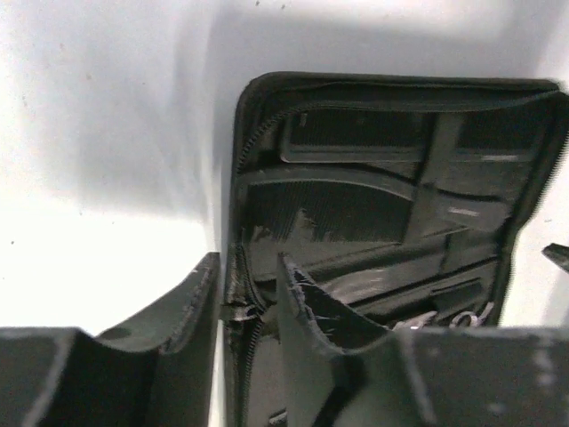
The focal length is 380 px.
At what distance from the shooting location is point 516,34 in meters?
0.232

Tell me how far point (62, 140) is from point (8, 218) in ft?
0.105

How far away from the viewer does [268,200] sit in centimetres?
16.2

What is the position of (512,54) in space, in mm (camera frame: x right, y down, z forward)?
(134, -93, 235)

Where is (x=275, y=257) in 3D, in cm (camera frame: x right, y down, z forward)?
(-0.5, 2.0, 17.4)

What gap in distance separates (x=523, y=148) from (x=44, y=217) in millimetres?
256

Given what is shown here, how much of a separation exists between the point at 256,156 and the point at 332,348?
4.28 inches

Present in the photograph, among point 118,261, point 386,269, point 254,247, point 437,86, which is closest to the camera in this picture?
point 118,261

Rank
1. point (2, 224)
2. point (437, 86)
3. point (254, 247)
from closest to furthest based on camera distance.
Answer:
point (2, 224) → point (254, 247) → point (437, 86)

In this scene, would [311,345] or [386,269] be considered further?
[386,269]

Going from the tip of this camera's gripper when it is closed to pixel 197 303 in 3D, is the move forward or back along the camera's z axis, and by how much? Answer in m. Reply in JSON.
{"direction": "back", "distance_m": 0.057}

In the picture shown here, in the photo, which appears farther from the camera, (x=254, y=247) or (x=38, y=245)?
(x=254, y=247)

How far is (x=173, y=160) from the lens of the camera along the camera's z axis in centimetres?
14.5

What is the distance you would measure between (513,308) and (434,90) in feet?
0.789

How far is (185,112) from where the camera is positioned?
14.2 centimetres

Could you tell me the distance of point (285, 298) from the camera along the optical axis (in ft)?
0.347

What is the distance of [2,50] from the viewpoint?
106 millimetres

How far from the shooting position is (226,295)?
16.8 centimetres

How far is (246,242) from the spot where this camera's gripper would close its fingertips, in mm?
16

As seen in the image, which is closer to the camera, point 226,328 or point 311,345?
point 311,345

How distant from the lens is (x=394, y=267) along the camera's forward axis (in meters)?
0.223

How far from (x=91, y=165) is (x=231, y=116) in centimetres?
5.7

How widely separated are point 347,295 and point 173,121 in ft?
0.432

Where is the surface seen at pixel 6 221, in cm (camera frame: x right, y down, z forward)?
(-9.3, 0.3, 12.0)

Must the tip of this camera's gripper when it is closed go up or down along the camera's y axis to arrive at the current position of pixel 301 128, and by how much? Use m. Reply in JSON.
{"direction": "up", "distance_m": 0.054}

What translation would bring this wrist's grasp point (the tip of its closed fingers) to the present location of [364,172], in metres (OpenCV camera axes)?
(0.051, -0.039, 0.034)

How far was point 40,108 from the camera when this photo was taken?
0.116 meters
